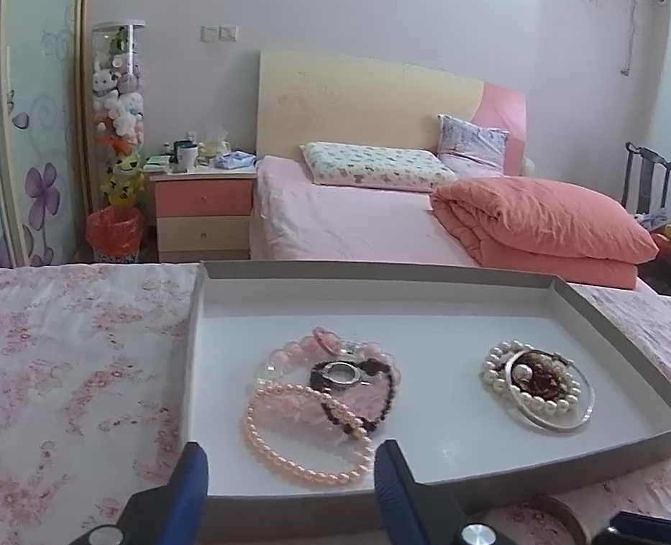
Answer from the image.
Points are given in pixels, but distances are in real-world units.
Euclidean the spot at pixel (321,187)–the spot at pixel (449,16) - 1315 millimetres
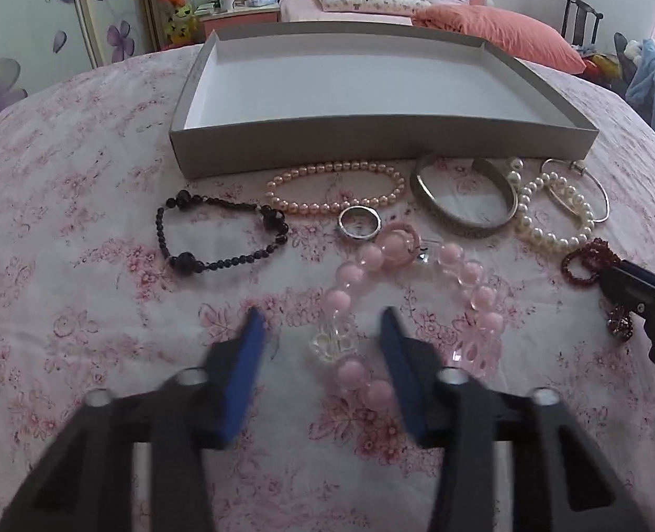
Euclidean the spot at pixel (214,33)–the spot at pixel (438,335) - 334 millimetres
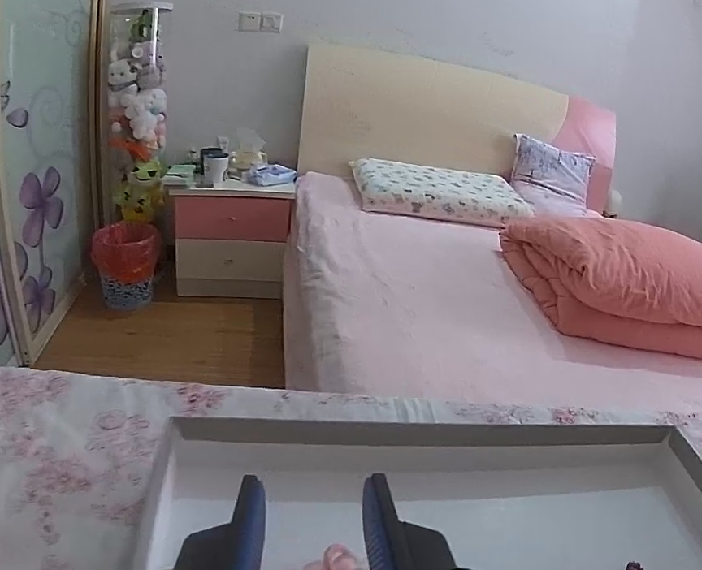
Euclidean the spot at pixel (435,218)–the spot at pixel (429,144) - 498 millimetres
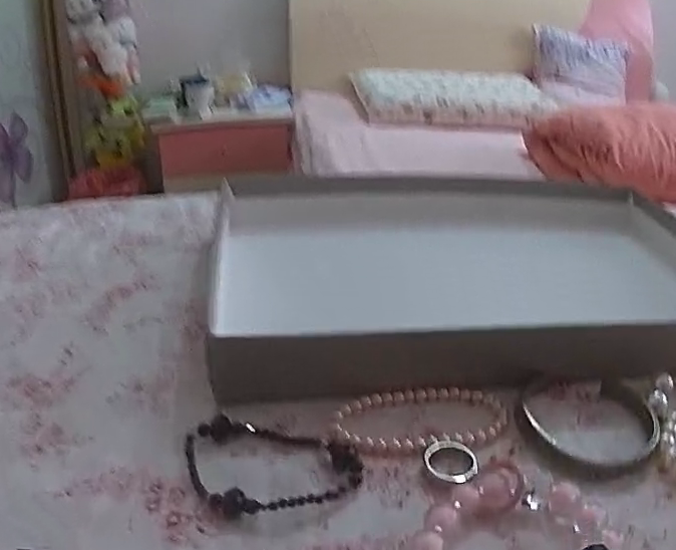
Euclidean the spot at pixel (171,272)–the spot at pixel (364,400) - 173 millimetres
